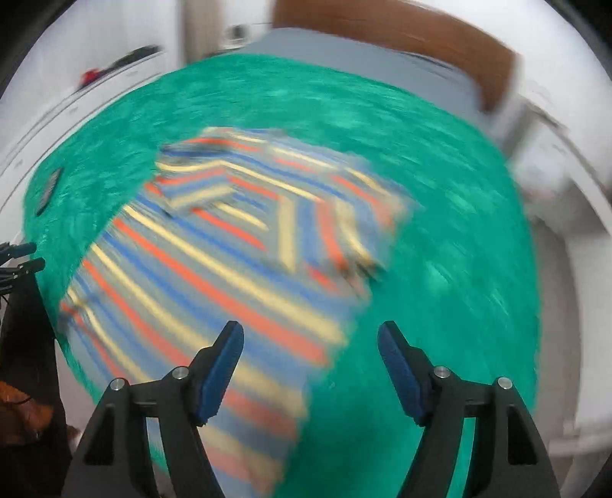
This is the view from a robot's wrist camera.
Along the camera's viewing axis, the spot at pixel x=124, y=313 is 21.0 cm out.
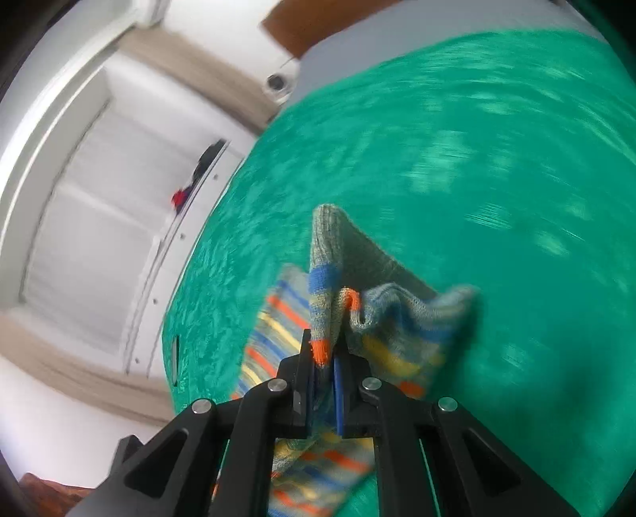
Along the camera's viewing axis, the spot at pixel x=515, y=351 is 13.5 cm out.
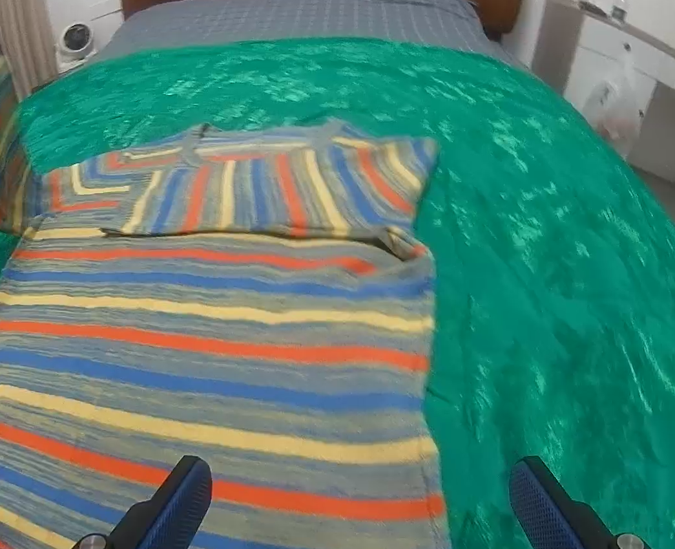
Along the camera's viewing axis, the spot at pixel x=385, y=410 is 18.3 cm out.
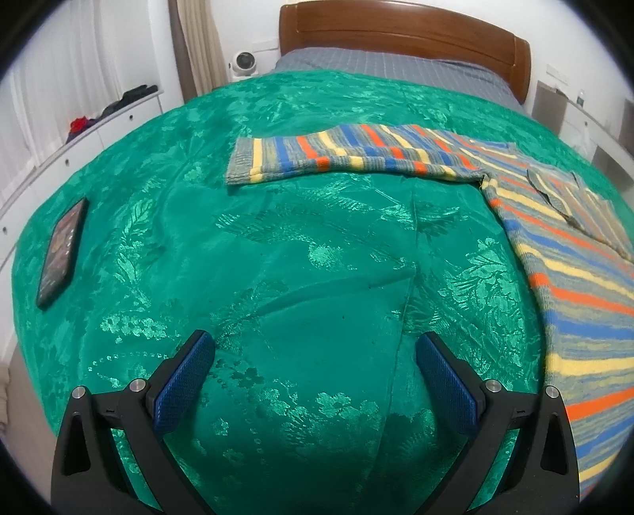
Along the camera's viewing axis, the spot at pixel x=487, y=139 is 28.3 cm out.
